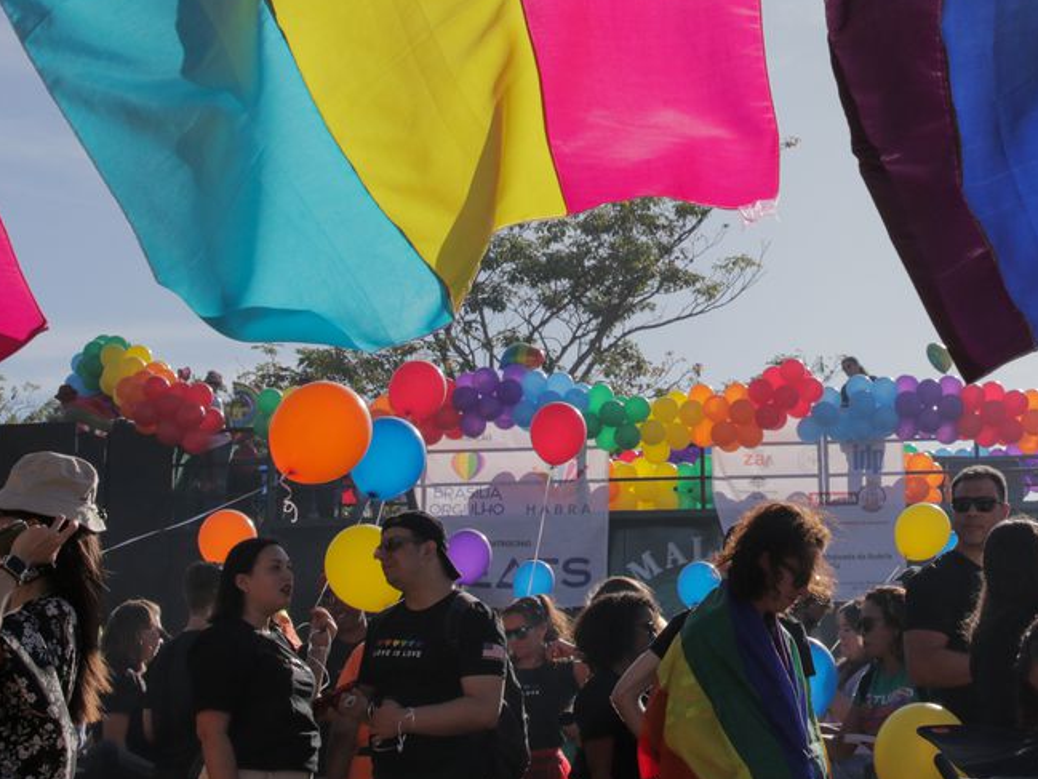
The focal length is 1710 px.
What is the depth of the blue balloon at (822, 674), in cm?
645.7
